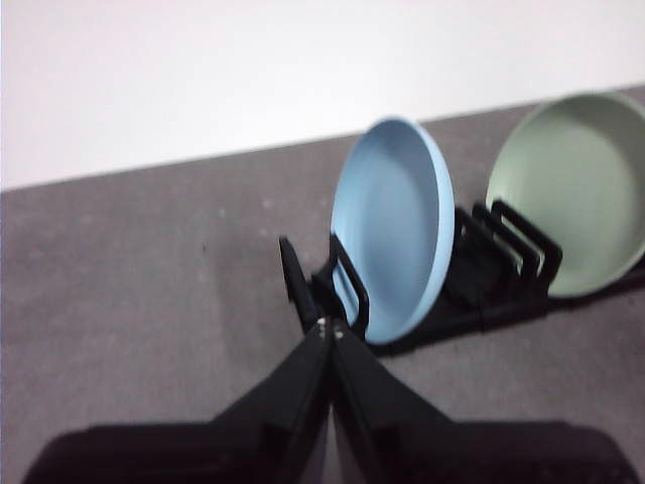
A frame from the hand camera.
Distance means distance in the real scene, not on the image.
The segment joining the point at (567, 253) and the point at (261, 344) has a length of 315 mm.
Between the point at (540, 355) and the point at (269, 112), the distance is 591 mm.
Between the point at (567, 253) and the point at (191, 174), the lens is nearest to the point at (567, 253).
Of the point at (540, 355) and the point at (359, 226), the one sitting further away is the point at (359, 226).
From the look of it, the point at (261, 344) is 445 mm from the camera.
